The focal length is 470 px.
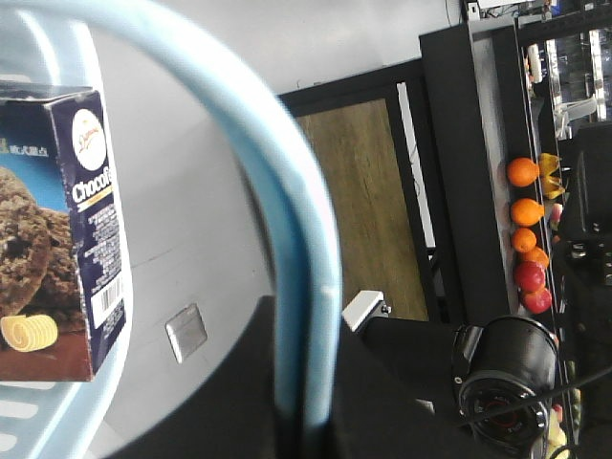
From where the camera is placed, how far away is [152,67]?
4.160ft

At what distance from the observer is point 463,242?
1112mm

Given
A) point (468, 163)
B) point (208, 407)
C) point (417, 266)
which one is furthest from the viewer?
point (417, 266)

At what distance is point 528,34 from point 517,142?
35.6 centimetres

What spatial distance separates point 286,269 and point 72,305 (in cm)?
17.2

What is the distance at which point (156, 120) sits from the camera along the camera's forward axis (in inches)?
49.39

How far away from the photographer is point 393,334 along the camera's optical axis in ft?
1.628

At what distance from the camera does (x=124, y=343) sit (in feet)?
0.902

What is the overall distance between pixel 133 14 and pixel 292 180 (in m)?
0.035

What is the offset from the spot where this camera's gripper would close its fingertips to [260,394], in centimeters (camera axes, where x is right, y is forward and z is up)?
(-0.6, -4.6, 0.1)

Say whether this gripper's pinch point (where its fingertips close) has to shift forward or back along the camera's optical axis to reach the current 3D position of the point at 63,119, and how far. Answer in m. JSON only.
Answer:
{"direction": "forward", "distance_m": 0.086}

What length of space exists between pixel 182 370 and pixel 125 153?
0.585 m

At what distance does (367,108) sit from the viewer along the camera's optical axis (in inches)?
47.10

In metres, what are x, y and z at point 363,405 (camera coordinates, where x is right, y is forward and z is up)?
(0.010, 0.071, -0.030)

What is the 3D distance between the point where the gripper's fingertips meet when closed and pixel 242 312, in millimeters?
1389

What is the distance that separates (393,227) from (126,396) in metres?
0.782

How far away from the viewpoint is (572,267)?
0.322 m

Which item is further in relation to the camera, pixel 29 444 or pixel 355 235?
pixel 355 235

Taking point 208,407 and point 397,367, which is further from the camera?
point 397,367

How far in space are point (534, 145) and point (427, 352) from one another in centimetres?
140.2

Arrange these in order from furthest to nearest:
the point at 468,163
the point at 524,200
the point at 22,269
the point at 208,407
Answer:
the point at 524,200 > the point at 468,163 > the point at 22,269 > the point at 208,407

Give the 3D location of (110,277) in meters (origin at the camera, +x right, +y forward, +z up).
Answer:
(-0.094, 0.241, -0.035)

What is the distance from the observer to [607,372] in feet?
1.041

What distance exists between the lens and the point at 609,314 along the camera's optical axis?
0.308 m

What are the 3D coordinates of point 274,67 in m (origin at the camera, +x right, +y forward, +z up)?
(-0.071, 1.729, 0.518)

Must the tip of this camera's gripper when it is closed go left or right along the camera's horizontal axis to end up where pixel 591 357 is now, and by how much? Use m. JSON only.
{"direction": "right", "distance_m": 0.208}

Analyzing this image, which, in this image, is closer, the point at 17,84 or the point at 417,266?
the point at 17,84
